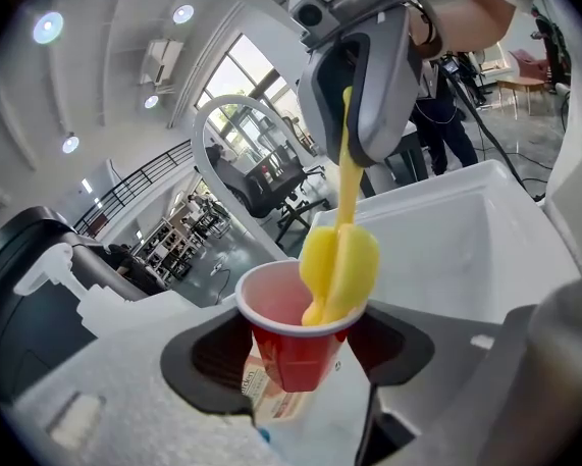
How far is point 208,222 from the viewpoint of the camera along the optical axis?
422.1cm

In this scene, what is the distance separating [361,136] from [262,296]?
0.10m

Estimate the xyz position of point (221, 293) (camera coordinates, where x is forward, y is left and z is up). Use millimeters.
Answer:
(1638, 794, -694)

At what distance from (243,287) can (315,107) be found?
0.12m

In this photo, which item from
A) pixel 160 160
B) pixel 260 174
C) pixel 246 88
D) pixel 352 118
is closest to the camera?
pixel 352 118

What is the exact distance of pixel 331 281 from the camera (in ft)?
0.20

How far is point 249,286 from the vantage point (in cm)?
8.5

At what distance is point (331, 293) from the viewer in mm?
60

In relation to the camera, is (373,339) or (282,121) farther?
(282,121)

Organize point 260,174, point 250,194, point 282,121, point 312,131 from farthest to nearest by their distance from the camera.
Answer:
point 250,194, point 260,174, point 282,121, point 312,131

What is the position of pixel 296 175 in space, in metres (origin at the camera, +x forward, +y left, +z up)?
(1.146, -0.038, 0.444)

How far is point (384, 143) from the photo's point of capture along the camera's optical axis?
57mm

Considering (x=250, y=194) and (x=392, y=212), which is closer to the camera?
(x=392, y=212)

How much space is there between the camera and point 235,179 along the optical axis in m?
1.22

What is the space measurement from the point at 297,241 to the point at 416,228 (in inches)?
46.12

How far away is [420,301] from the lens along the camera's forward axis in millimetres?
165

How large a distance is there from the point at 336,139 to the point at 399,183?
1058mm

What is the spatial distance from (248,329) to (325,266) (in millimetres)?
51

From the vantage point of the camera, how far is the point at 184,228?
4.61 metres

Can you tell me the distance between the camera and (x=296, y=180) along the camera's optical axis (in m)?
1.15

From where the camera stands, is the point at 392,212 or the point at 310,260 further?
the point at 392,212

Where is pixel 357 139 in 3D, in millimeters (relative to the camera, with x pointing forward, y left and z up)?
(59, -30, 42)

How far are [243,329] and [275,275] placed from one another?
0.04 m
